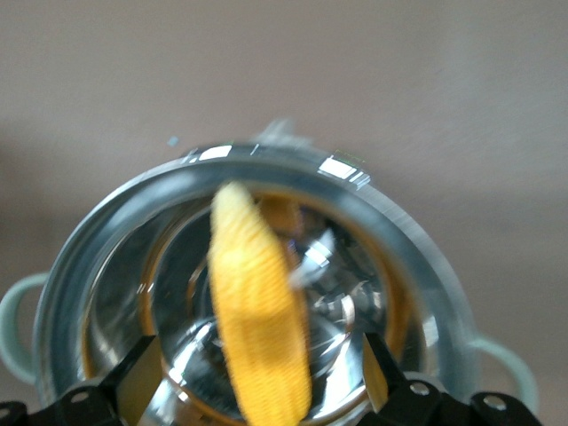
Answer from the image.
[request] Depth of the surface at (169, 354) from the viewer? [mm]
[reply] 251 mm.
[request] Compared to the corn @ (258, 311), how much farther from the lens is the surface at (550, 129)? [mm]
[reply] 72 mm.
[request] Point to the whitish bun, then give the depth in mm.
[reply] Not found.
